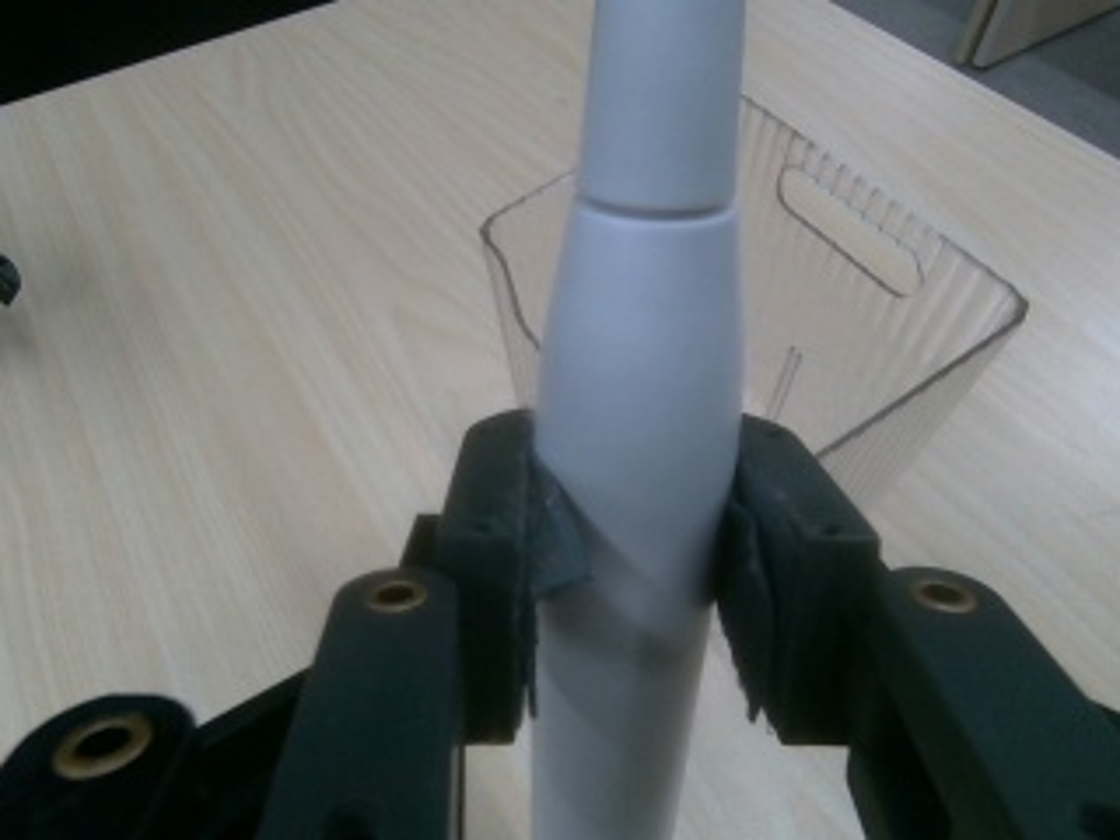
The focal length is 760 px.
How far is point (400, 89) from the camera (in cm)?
43.3
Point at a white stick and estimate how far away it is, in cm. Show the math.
Position in the image: (642, 358)
Edge pixels: (540, 418), (736, 421)
Span in pixels = sqrt((736 - 540)^2 + (421 - 418)^2) = 196 px
True span: about 2.2 cm
Distance from the camera = focal length * true span / span in pixels = 760 * 2.2 / 196 = 8.5 cm
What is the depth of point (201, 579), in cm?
26.3
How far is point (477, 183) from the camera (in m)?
0.38
